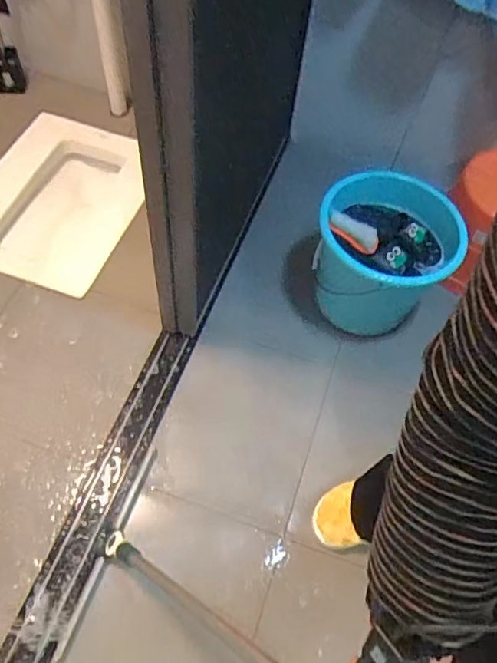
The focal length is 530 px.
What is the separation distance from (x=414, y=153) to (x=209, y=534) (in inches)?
43.19

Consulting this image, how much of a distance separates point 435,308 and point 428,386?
101.2 centimetres

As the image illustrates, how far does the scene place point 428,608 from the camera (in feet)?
1.117

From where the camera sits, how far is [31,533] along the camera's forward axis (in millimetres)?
1008

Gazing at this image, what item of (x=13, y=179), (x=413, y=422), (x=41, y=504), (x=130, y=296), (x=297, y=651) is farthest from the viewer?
(x=13, y=179)

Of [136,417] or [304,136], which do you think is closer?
[136,417]

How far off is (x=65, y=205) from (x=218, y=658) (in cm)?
121.8

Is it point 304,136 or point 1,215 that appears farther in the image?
point 1,215

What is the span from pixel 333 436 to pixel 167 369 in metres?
0.393

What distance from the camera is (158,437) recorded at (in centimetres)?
109.7

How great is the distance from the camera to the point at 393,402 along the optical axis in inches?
45.98

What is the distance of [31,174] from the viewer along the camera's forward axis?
1.455 metres

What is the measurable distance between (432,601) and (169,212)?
3.453 ft

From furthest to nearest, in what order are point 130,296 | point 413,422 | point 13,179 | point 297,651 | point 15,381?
point 13,179, point 130,296, point 15,381, point 297,651, point 413,422

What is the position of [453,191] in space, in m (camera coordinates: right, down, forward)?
(0.480, -0.328, 1.230)

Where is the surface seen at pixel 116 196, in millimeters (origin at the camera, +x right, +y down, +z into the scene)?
(-399, -406, 1583)

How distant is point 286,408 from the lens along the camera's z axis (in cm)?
116.7

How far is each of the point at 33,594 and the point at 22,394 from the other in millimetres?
405

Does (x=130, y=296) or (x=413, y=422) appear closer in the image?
(x=413, y=422)

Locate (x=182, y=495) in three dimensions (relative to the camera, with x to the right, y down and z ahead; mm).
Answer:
(-132, 327, 1048)

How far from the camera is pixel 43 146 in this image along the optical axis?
4.763ft

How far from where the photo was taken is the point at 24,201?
57.09 inches

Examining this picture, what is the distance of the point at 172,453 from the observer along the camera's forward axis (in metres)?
1.089
